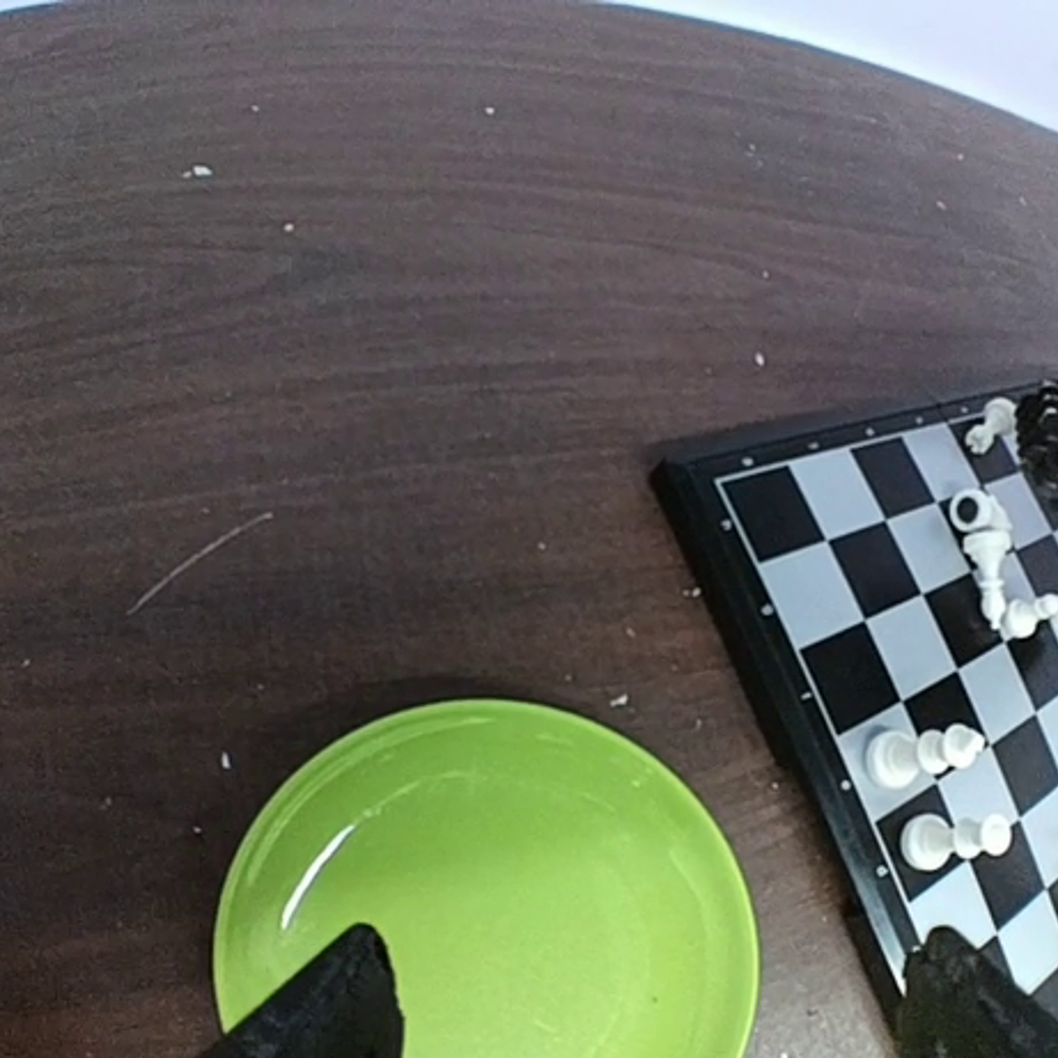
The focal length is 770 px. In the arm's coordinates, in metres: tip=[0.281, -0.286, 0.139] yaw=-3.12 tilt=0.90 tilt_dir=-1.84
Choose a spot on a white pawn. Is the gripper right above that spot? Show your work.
White pawn: at (928, 843)
Spot straight below the gripper: (499, 931)
Offset right in the picture ≈ 0.135 m
Offset up in the picture ≈ 0.026 m
Picture right, in the arm's axes = (cos(yaw), sin(yaw)) = (cos(-3.12), sin(-3.12)) = (-1.000, -0.022)
Picture up, in the arm's axes = (-sin(yaw), cos(yaw)) = (0.022, -1.000)
Move = offset right × picture right + offset up × picture up = 0.135 × (-1.000, -0.022) + 0.026 × (0.022, -1.000) = (-0.134, -0.029) m
Target = tip + move = (0.281, -0.286) + (-0.134, -0.029) = (0.147, -0.315) m
Length of the move = √((-0.134)² + (-0.029)²) = 0.137 m
Lined up (within 0.02 m)? 0.137 ≥ 0.02, so no
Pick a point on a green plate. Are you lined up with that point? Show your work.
Green plate: at (549, 889)
Spot straight below the gripper: (499, 931)
Offset right in the picture ≈ 0.014 m
Offset up in the picture ≈ 0.013 m
Picture right, in the arm's axes = (cos(yaw), sin(yaw)) = (cos(-3.12), sin(-3.12)) = (-1.000, -0.022)
Picture up, in the arm's axes = (-sin(yaw), cos(yaw)) = (0.022, -1.000)
Move = offset right × picture right + offset up × picture up = 0.014 × (-1.000, -0.022) + 0.013 × (0.022, -1.000) = (-0.014, -0.013) m
Target = tip + move = (0.281, -0.286) + (-0.014, -0.013) = (0.267, -0.299) m
Length of the move = √((-0.014)² + (-0.013)²) = 0.019 m
Lined up (within 0.02 m)? 0.019 < 0.02, so yes
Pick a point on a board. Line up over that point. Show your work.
Board: at (815, 533)
Spot straight below the gripper: (499, 931)
Offset right in the picture ≈ 0.101 m
Offset up in the picture ≈ 0.135 m
Picture right, in the arm's axes = (cos(yaw), sin(yaw)) = (cos(-3.12), sin(-3.12)) = (-1.000, -0.022)
Picture up, in the arm's axes = (-sin(yaw), cos(yaw)) = (0.022, -1.000)
Move = offset right × picture right + offset up × picture up = 0.101 × (-1.000, -0.022) + 0.135 × (0.022, -1.000) = (-0.098, -0.137) m
Target = tip + move = (0.281, -0.286) + (-0.098, -0.137) = (0.183, -0.423) m
Length of the move = √((-0.098)² + (-0.137)²) = 0.168 m
Lined up already (within 0.02 m)? 0.168 ≥ 0.02, so no
